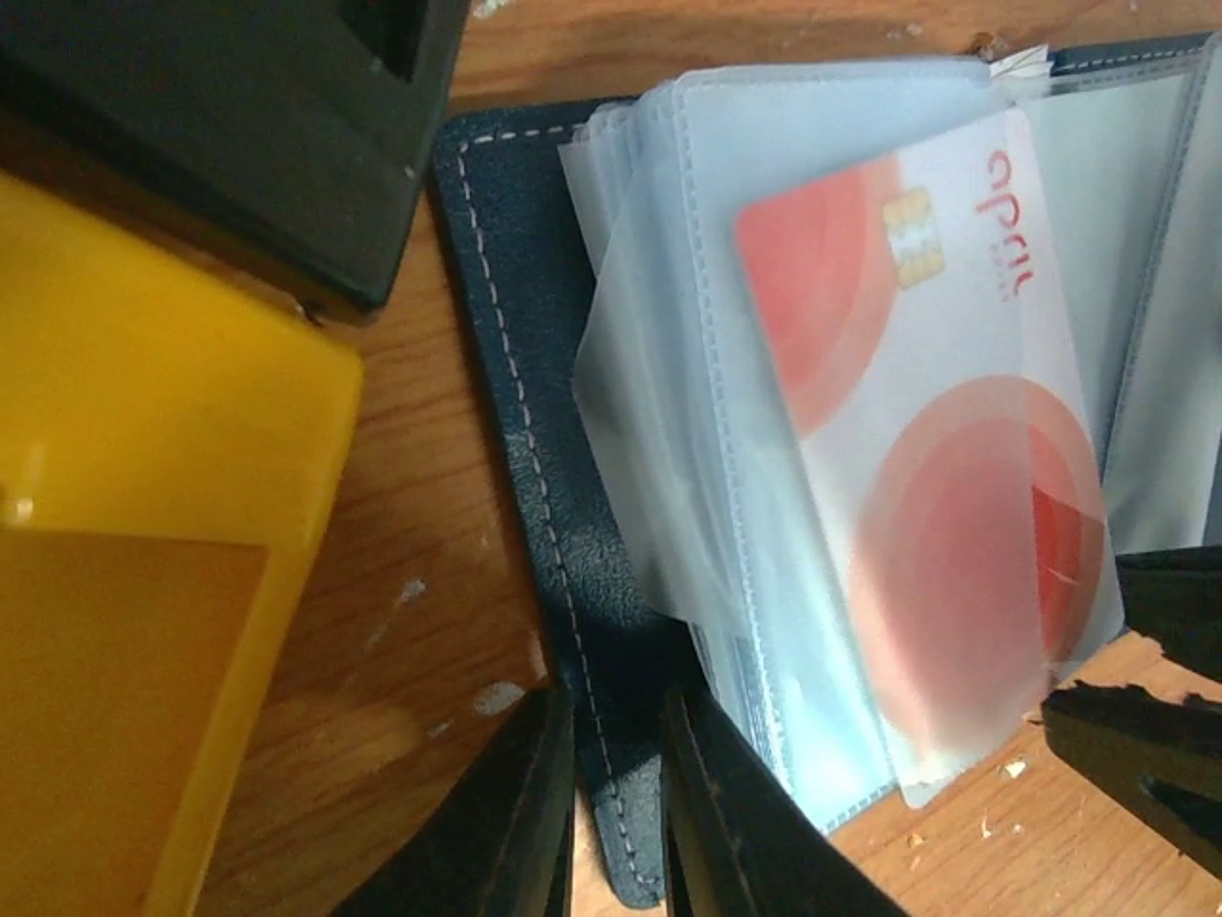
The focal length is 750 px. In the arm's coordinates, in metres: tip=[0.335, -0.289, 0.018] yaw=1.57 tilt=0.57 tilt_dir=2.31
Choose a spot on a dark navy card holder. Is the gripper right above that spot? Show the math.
Dark navy card holder: at (514, 383)
Where the gripper would land: (607, 727)
Gap right in the image: about -0.012 m
Gap up in the image: about 0.045 m
Image right, in the arm's axes = (cos(yaw), sin(yaw)) = (cos(1.57), sin(1.57)) = (0.001, 1.000)
Image up, in the arm's axes = (-sin(yaw), cos(yaw)) = (-1.000, 0.001)
Move = gap right * image right + gap up * image up = -0.012 * (0.001, 1.000) + 0.045 * (-1.000, 0.001) = (-0.045, -0.012) m
Target = tip + move = (0.335, -0.289) + (-0.045, -0.012) = (0.290, -0.301) m
Distance to move = sqrt((-0.045)^2 + (-0.012)^2) = 0.047 m
Lined up (within 0.02 m)? 0.047 >= 0.02, so no
